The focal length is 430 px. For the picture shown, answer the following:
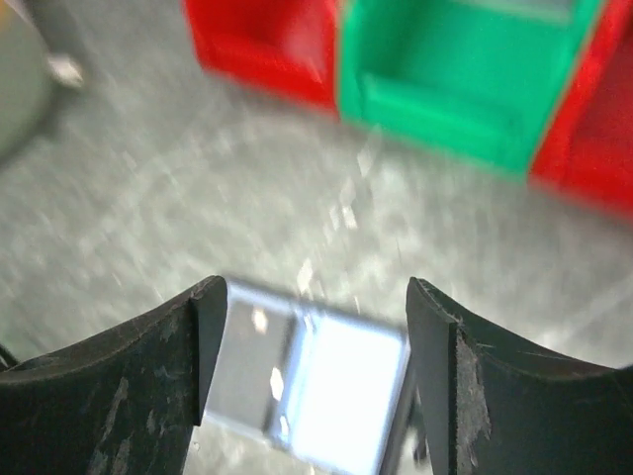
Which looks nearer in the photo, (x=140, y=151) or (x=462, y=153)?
(x=462, y=153)

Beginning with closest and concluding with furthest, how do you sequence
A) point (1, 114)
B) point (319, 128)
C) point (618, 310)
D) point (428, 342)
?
point (428, 342)
point (618, 310)
point (319, 128)
point (1, 114)

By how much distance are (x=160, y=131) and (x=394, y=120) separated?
0.209 metres

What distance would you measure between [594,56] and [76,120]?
409 millimetres

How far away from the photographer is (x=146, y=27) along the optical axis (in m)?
0.383

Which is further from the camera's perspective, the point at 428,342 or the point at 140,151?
the point at 140,151

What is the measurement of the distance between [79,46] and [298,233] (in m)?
0.293

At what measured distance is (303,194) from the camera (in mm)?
315

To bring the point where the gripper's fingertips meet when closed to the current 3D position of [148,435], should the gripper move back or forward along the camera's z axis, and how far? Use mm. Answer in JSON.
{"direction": "back", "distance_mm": 61}

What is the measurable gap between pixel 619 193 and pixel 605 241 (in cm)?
4.3

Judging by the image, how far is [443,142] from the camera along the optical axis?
0.830 ft

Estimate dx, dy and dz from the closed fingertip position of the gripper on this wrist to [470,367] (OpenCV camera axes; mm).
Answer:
(29, 7, -69)

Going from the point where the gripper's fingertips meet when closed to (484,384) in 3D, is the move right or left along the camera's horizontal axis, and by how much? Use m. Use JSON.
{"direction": "right", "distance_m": 0.029}

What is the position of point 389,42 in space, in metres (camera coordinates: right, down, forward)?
(0.048, -0.129, 0.280)

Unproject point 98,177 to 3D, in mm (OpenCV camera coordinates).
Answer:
(-193, -53, 385)

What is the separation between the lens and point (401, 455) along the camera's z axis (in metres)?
0.271

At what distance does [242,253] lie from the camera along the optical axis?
328mm

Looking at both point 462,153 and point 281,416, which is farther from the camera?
point 281,416

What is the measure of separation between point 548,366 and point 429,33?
277mm

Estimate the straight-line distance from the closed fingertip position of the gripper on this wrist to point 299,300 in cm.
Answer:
16.1

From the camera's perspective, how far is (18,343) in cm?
40.1

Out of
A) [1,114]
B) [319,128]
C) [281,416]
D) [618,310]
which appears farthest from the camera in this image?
[1,114]

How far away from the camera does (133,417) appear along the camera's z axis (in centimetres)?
8.2

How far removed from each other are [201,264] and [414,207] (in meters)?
0.170

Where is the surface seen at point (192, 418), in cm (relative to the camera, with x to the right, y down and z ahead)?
(-3.3, 4.8, 11.6)

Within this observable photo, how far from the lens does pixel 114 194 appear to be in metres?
0.377

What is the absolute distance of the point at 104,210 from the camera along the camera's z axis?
14.94 inches
